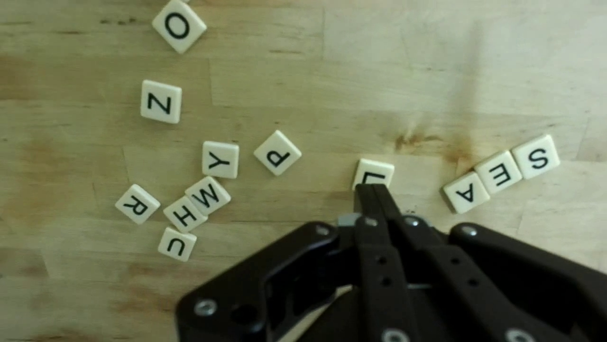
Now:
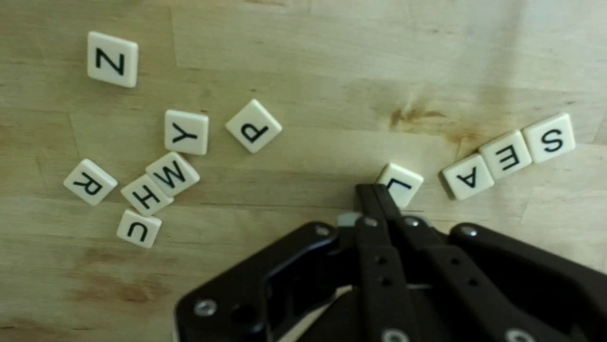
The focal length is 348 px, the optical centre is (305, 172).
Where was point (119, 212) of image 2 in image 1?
[160, 230]
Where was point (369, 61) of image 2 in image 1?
[374, 95]
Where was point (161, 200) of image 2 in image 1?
[197, 218]
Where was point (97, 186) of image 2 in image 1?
[144, 207]
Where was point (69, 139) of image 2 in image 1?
[121, 168]
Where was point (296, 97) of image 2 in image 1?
[313, 127]
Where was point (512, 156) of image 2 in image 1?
[504, 173]
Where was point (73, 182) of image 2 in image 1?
[123, 204]
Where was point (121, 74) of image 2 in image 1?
[168, 113]
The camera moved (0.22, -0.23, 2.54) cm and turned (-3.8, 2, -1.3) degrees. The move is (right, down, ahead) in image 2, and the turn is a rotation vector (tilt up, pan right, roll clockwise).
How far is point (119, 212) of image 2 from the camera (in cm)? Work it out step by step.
Same point in image 1: (160, 230)
Lens distortion: small
Without the rotation = (160, 230) rotated by (3.8, -2, 1.3) degrees = (146, 204)
Disparity in x = 146 − 119 = 27 px
Pixels from centre = 146 − 305 = -159 px
Depth = (focal length × move right − pixels from centre × move ahead) / disparity = (348 × 0.22 − (-159) × 2.54) / 27 = (76.56 − (-403.86)) / 27 = 480.42 / 27 = 17.8 cm
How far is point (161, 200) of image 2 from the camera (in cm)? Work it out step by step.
Same point in image 1: (197, 218)
Lens distortion: small
Without the rotation = (197, 218) rotated by (3.8, -2, 1.3) degrees = (183, 192)
Disparity in x = 183 − 161 = 22 px
Pixels from centre = 183 − 305 = -122 px
Depth = (focal length × move right − pixels from centre × move ahead) / disparity = (348 × 0.22 − (-122) × 2.54) / 22 = (76.56 − (-309.88)) / 22 = 386.44 / 22 = 17.6 cm
